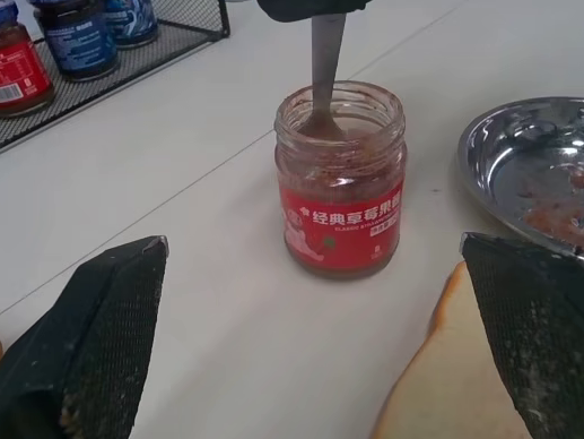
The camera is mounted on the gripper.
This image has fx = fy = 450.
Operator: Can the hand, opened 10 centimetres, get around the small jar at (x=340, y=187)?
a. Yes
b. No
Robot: a
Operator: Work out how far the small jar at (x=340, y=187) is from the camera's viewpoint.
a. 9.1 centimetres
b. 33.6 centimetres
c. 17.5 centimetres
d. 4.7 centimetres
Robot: c
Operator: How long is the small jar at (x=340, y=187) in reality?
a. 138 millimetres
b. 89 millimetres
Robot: b
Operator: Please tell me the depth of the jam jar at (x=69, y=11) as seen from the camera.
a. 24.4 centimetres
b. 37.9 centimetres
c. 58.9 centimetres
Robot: b
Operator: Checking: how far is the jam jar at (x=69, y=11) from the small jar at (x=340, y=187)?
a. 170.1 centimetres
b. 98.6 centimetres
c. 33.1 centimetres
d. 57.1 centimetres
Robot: c
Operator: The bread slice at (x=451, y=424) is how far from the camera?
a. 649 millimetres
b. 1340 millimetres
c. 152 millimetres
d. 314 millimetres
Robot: c
